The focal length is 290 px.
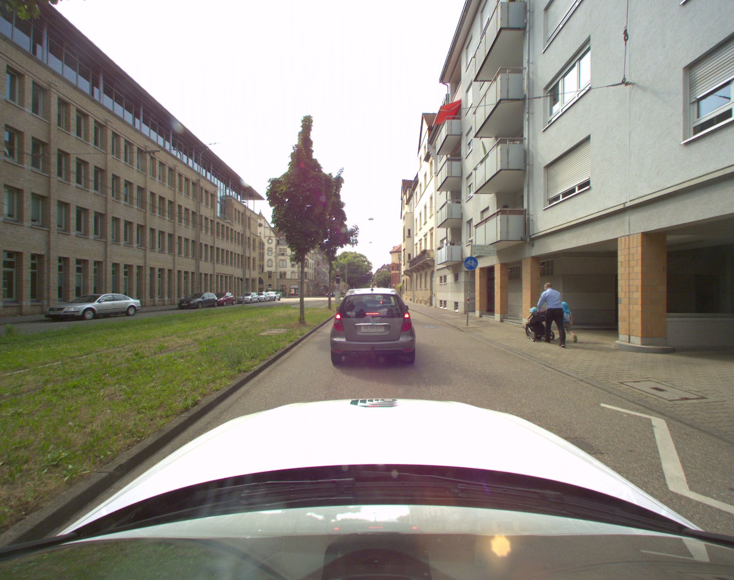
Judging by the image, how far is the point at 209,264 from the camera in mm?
35722

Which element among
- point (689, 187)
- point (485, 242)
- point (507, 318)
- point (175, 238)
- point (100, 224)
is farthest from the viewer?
point (175, 238)

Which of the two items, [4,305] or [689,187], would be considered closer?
[689,187]

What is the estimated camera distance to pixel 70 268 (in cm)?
1912

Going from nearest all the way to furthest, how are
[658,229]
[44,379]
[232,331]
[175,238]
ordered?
[44,379]
[658,229]
[232,331]
[175,238]

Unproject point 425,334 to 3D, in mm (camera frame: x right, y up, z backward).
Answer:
(2079, -1553, -10104)

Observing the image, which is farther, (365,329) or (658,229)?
(658,229)

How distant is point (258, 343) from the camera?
679 centimetres

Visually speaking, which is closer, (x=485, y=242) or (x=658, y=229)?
(x=658, y=229)

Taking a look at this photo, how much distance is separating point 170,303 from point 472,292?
28.5 m

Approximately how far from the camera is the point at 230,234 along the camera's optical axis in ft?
136

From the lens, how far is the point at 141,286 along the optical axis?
2516cm

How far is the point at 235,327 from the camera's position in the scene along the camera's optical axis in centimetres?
1163

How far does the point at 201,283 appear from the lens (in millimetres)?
34176

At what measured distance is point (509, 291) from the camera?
15.5 metres

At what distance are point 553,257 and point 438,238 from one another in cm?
1441

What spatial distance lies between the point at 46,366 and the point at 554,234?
13.6 metres

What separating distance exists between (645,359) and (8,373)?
12180mm

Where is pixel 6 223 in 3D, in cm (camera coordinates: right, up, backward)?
(-1958, 357, -1579)

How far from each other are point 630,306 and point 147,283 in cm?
3196

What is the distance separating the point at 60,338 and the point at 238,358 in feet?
24.5

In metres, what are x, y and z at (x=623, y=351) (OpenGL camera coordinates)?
(6.10, -1.45, -6.73)

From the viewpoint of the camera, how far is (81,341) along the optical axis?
319 inches
